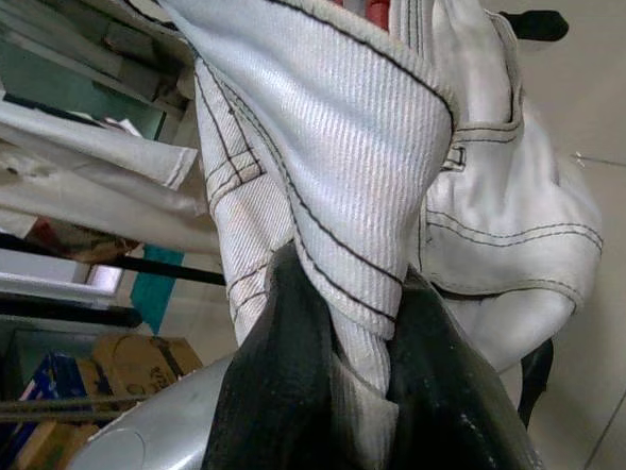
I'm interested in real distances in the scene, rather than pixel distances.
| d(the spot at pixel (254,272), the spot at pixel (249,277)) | 2 millimetres. |
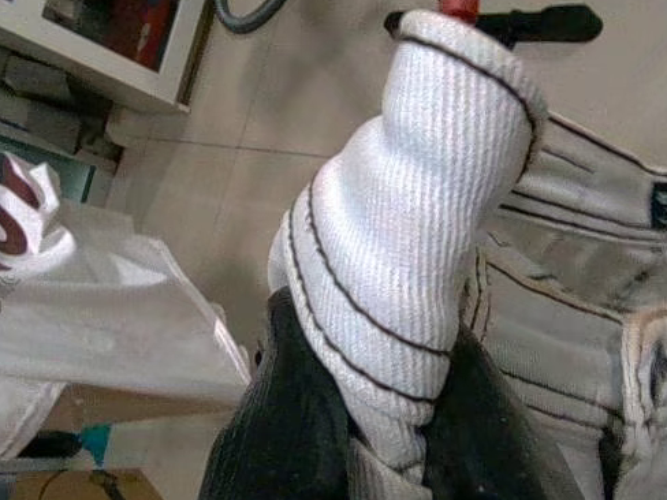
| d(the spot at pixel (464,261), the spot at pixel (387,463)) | 24 millimetres. |
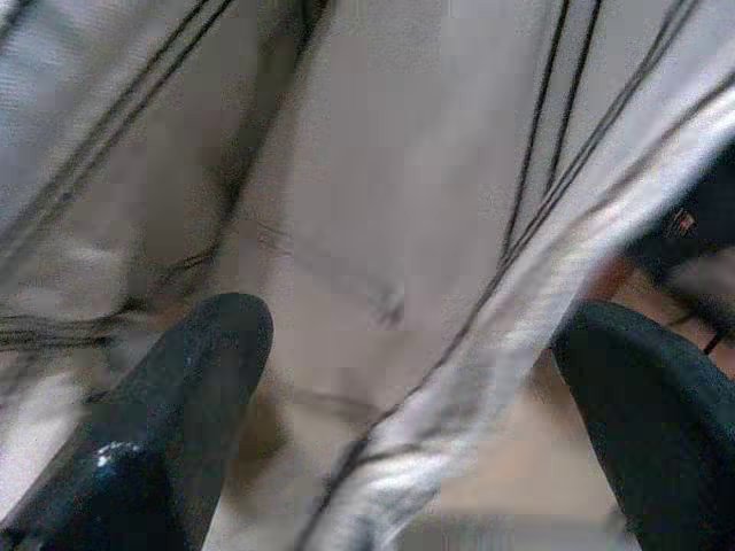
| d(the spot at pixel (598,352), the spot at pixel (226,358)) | 67 millimetres. |
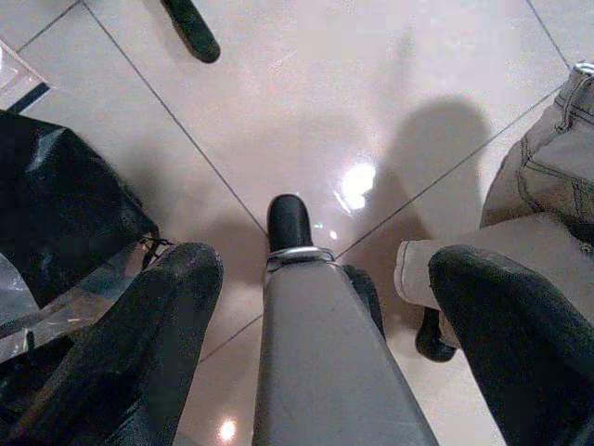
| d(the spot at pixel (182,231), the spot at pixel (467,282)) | 590 millimetres. |
